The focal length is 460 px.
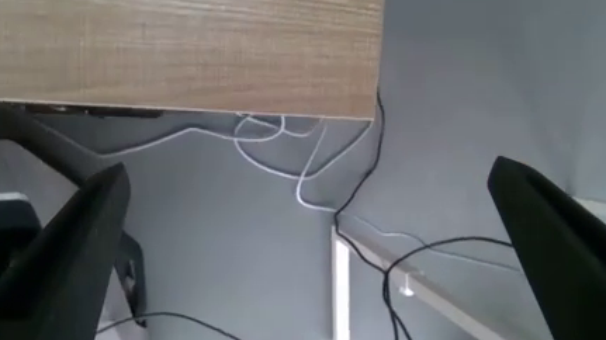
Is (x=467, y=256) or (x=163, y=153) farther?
(x=467, y=256)

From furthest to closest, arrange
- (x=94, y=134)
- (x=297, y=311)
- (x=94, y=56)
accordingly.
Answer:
(x=297, y=311) → (x=94, y=134) → (x=94, y=56)

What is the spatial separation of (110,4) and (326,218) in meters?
0.882

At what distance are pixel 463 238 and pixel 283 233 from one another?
0.496 metres

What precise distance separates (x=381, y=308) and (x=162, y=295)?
1.811 feet

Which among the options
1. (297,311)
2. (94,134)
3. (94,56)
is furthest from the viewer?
(297,311)

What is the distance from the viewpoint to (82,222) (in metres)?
0.095

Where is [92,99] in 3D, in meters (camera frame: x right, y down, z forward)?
(-0.131, -0.044, 0.278)

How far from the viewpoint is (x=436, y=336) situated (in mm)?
1238

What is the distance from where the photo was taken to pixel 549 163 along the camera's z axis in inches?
51.35

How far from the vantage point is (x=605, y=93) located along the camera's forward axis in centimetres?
133.5

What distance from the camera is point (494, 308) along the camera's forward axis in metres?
1.301

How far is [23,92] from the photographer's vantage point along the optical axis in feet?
0.867

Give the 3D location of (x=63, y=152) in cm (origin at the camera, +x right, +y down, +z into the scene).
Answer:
(-48.9, -3.7, 90.9)

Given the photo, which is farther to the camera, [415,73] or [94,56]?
[415,73]

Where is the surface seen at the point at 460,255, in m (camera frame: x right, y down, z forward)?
(0.419, 0.227, 1.244)

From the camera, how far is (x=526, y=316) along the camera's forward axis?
1.334 meters

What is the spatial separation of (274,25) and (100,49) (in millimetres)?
112

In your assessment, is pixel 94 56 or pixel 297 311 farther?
pixel 297 311

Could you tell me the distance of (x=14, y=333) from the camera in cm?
6.8

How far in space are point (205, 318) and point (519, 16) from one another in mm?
1086

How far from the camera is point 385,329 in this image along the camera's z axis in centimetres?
118.4

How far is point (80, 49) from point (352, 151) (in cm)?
88.4
